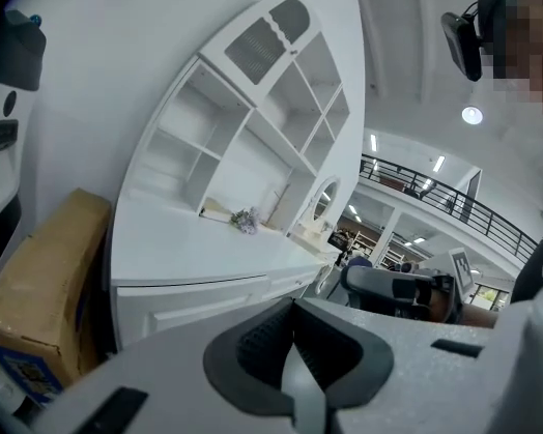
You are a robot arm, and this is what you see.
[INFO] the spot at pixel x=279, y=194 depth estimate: 1.247 m
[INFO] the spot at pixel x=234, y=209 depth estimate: 1.035 m
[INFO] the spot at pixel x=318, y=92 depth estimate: 0.901 m
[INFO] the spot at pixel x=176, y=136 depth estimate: 0.447 m
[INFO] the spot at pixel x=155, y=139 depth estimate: 0.571 m
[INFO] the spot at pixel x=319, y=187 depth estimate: 1.739 m
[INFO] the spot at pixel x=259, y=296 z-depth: 0.492 m
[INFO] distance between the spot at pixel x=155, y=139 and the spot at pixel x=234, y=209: 0.604 m
